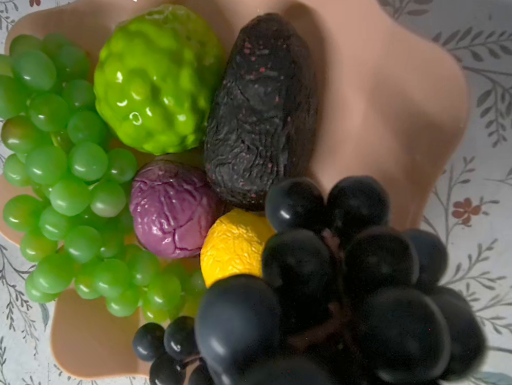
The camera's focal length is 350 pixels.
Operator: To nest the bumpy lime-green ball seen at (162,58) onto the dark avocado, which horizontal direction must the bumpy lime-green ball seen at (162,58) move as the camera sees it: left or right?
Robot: right
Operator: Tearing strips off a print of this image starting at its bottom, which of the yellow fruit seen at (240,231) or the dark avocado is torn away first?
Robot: the yellow fruit
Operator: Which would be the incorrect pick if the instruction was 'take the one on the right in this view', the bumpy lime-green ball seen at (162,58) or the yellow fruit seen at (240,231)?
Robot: the bumpy lime-green ball
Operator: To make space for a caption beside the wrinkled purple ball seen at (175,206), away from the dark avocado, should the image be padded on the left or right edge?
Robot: left
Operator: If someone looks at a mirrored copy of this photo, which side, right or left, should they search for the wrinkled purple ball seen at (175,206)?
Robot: right
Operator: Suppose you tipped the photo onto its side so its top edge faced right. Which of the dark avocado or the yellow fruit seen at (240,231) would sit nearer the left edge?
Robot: the yellow fruit
